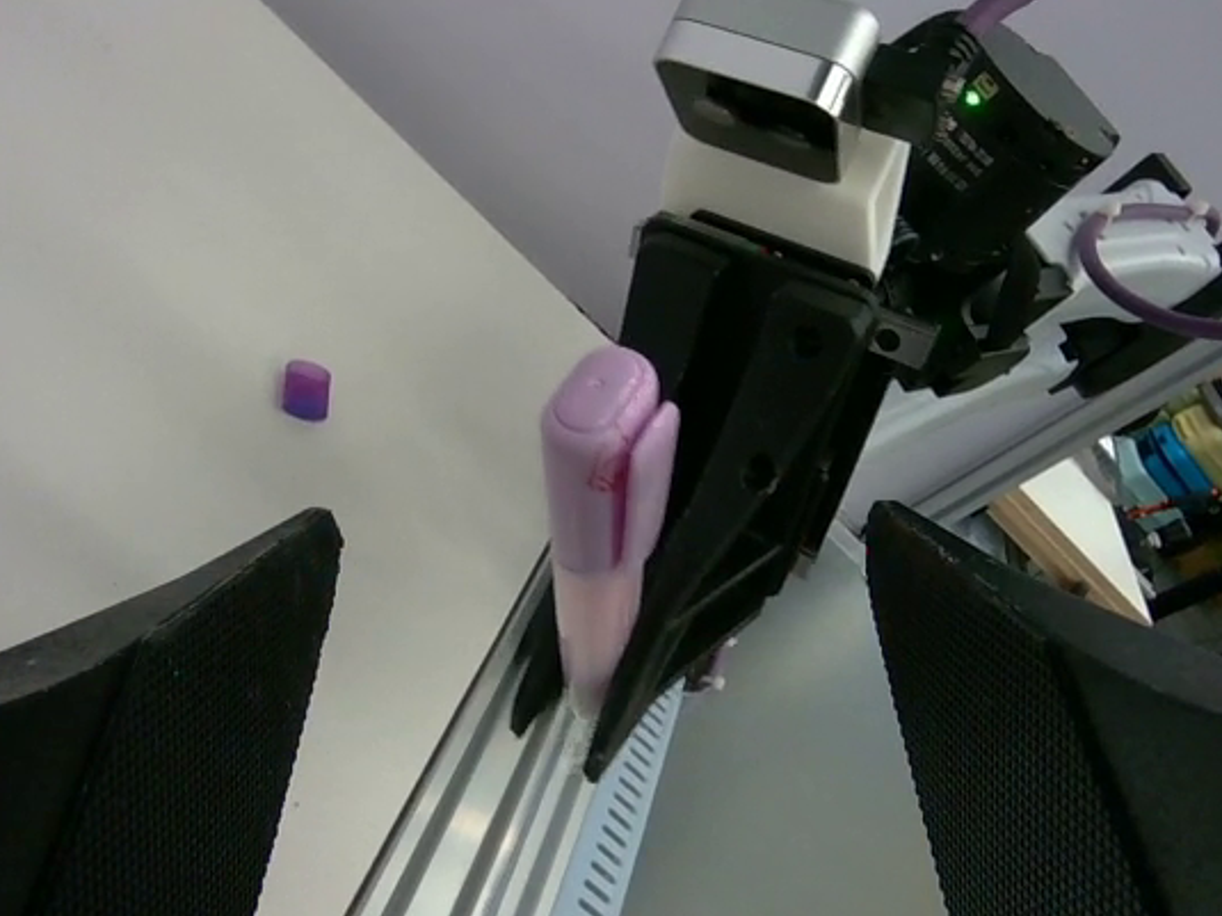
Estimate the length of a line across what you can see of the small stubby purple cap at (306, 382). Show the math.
True size ≈ 3.4 cm
Edge pixels: (302, 418), (309, 361)
Apparent size = √((309 - 302)² + (418 - 361)²) = 57 px
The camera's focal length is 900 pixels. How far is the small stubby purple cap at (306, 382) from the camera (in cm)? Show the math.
Distance from the camera = focal length × true size / apparent size = 900 × 3.4 / 57 = 53.7 cm
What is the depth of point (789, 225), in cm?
21.8
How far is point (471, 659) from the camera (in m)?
0.499
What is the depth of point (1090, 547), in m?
1.119
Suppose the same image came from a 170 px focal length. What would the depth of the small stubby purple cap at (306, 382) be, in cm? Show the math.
Distance from the camera = focal length × true size / apparent size = 170 × 3.4 / 57 = 10.1 cm
